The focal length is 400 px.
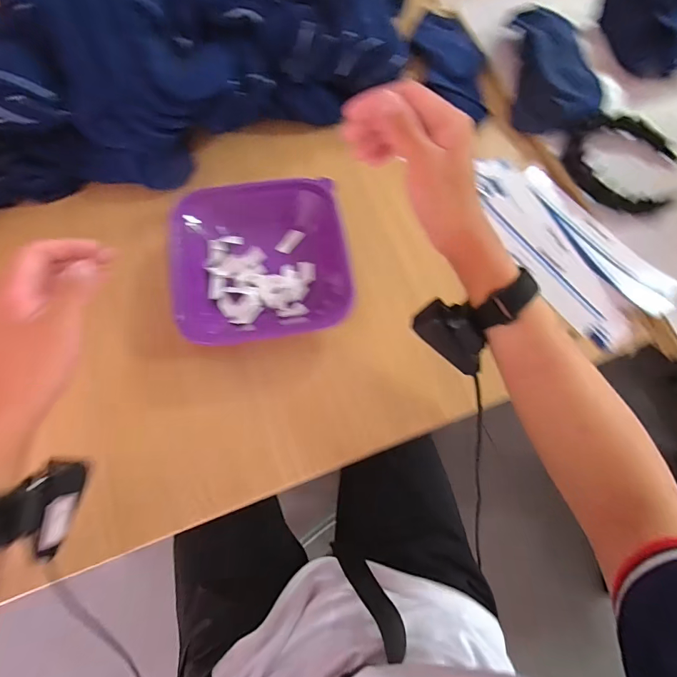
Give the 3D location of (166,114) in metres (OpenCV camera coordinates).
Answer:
(-0.181, -0.238, 0.429)

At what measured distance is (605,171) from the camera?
0.468 meters

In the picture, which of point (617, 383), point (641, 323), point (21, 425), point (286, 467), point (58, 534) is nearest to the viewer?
point (21, 425)

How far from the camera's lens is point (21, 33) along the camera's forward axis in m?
0.405

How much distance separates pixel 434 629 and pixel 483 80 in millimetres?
692

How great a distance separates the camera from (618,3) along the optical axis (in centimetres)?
54.8

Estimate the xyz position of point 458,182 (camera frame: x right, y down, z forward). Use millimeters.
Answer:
(87, -112, 282)

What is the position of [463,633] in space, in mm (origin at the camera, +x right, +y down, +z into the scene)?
(136, 316, 431)

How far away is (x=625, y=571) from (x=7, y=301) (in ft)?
1.522

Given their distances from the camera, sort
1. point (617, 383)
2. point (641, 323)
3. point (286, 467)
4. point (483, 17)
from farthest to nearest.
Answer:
point (617, 383) → point (483, 17) → point (641, 323) → point (286, 467)

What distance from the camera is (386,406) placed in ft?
1.375

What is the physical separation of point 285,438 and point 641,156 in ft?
1.918

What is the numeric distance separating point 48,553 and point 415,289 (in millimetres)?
405

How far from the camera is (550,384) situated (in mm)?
303

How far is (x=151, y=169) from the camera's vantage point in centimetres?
45.1

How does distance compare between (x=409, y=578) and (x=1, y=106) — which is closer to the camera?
(x=1, y=106)

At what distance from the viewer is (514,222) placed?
19.27 inches

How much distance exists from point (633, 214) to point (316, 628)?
631mm

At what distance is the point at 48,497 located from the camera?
0.314 metres

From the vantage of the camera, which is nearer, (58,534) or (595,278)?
(58,534)

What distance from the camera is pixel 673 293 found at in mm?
445

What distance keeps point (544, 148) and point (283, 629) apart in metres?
0.685

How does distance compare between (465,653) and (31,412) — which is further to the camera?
(465,653)
